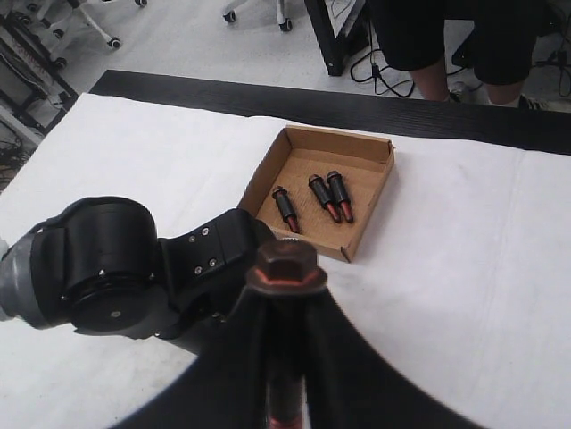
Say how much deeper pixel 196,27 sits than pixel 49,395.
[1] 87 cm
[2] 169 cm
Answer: 2
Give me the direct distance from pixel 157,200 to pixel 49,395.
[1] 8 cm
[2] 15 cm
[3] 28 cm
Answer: 3
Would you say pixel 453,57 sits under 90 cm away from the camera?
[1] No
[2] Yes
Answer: 1
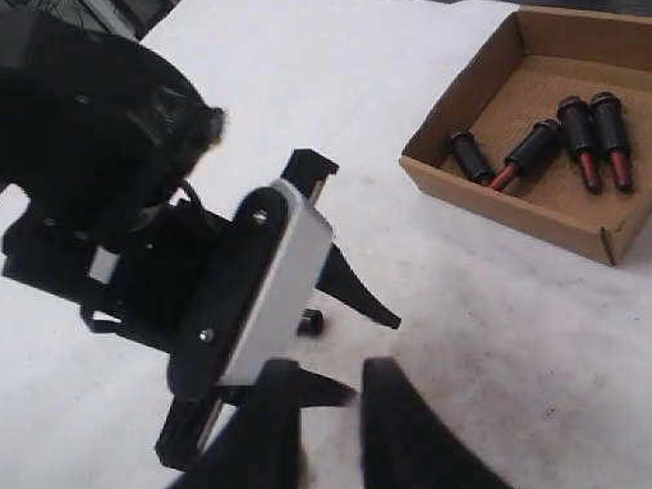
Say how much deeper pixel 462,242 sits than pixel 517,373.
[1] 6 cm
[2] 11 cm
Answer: 1
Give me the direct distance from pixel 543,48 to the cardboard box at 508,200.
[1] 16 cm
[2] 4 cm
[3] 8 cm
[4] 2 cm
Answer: 1
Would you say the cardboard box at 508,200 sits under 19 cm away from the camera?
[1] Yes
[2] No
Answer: 2
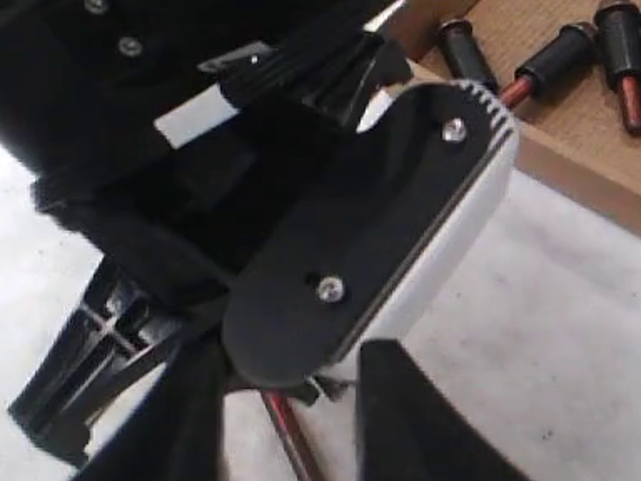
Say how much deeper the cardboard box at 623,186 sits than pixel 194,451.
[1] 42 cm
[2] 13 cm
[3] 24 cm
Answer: 3
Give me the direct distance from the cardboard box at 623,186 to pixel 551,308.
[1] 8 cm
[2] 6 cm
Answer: 2
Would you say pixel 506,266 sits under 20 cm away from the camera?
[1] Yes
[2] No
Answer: 2
